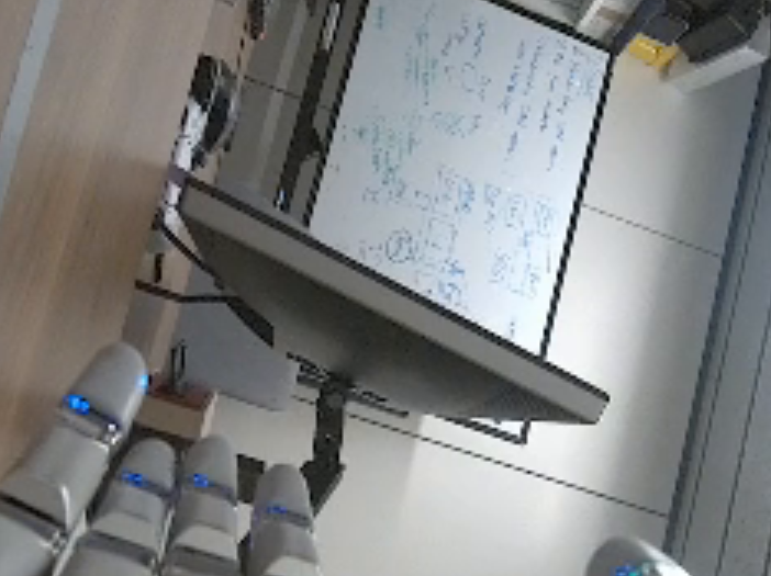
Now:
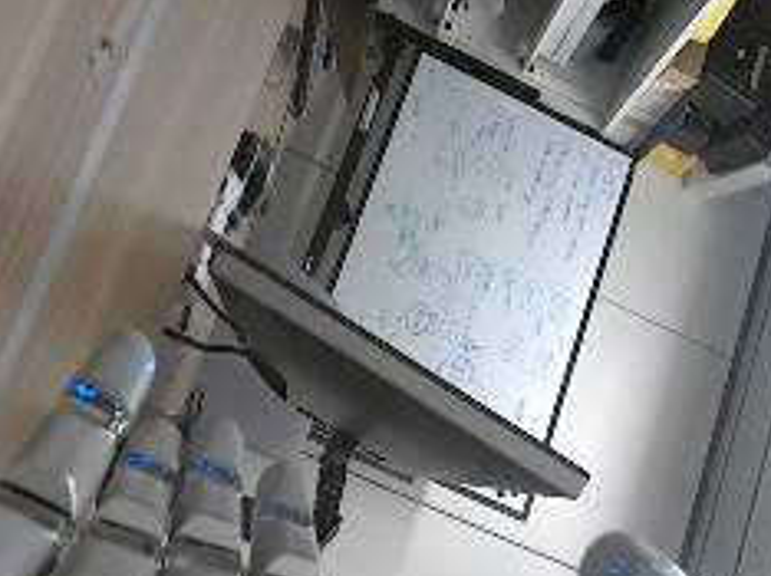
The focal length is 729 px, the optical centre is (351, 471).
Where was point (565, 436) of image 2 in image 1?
[559, 353]
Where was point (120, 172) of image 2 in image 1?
[63, 101]
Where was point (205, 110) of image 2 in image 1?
[154, 28]
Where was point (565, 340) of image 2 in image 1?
[551, 254]
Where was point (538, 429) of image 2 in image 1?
[535, 349]
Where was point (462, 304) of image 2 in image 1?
[443, 226]
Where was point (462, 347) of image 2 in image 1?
[447, 271]
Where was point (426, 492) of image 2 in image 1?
[422, 425]
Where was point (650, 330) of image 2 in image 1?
[638, 235]
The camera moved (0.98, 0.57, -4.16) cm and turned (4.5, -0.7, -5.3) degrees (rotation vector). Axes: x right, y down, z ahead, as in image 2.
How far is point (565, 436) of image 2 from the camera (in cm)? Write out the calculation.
Same point in image 1: (559, 353)
Lens distortion: small, but non-square pixels can throw off triangulation
Depth by eye ≈ 238.7 cm
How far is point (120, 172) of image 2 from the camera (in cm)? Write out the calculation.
Same point in image 1: (63, 101)
Lens distortion: small, but non-square pixels can throw off triangulation
Depth by eye ≈ 34.9 cm
